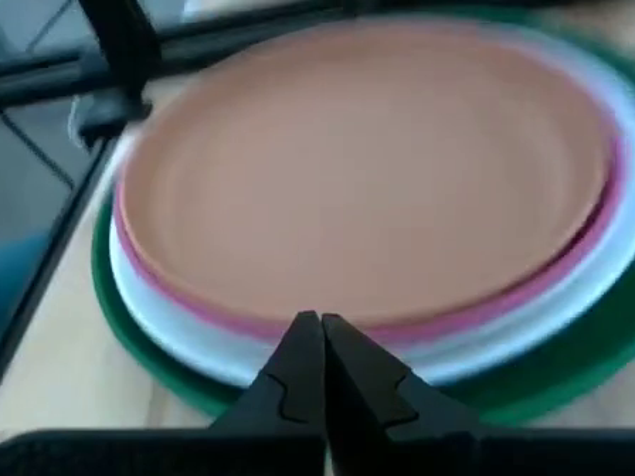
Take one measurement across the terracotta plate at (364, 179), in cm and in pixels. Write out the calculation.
Actual span ≈ 19.9 cm
Edges: (126, 174), (605, 174)
Span in pixels = 605 - 126 = 479 px
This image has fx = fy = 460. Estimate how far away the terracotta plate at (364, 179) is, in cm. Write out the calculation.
Distance from the camera = focal length · actual span / span in pixels = 460 · 19.9 / 479 = 19.1 cm
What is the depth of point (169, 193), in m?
0.22
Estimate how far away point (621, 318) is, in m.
0.14
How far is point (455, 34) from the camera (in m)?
0.23
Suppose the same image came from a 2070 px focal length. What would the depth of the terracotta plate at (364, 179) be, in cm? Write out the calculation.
Distance from the camera = focal length · actual span / span in pixels = 2070 · 19.9 / 479 = 86.0 cm
